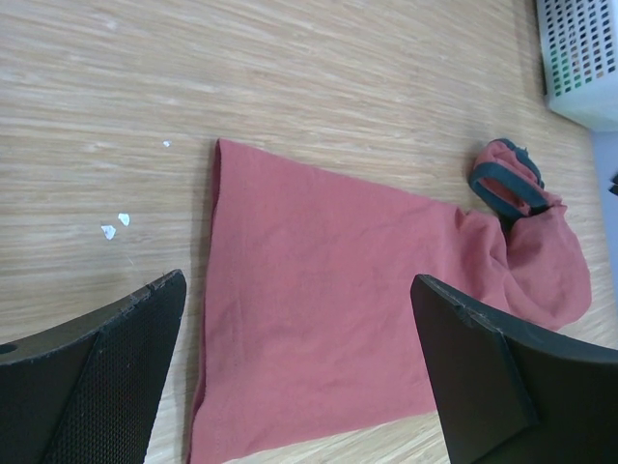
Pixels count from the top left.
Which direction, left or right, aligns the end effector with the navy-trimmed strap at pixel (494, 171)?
right
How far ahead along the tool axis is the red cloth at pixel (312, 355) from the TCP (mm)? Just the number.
24
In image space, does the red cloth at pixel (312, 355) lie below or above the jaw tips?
below
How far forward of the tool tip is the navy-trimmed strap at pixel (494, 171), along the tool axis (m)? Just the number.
0.215
